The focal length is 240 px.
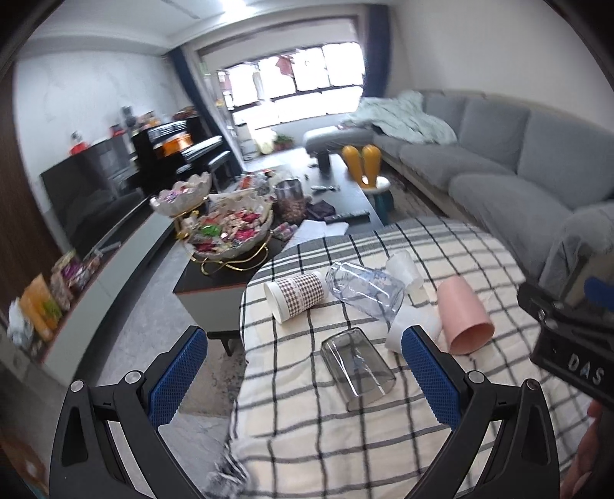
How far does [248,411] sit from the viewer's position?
0.273 metres

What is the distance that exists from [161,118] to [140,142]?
2.628 ft

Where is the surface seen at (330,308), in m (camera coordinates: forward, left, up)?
(0.398, -0.045, -0.082)

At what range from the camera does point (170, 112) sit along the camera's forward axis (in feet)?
7.836

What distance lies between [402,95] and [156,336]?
330.8 cm

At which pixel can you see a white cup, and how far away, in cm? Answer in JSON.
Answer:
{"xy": [417, 316], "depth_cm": 27.6}

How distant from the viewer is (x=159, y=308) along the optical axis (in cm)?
125.6

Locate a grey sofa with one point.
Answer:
[499, 161]

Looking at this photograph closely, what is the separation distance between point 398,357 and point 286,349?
0.555 ft

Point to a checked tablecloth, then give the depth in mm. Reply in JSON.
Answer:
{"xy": [345, 441], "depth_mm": 221}

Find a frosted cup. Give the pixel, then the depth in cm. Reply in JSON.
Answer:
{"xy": [403, 268], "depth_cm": 38.1}

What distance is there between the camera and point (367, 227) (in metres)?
0.736

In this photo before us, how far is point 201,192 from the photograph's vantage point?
586mm

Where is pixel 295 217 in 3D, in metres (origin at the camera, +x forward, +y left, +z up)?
(0.835, 0.033, 0.156)

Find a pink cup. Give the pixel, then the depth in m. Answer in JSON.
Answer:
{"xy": [462, 318], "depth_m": 0.251}

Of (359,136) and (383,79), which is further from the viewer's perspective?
(383,79)

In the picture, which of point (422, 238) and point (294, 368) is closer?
point (294, 368)

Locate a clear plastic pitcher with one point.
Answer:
(364,288)

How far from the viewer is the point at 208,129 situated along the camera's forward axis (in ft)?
9.236

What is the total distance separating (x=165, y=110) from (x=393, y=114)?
2.840m

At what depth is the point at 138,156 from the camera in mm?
1745

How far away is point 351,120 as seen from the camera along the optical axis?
241.4cm

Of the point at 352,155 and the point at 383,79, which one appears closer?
the point at 352,155
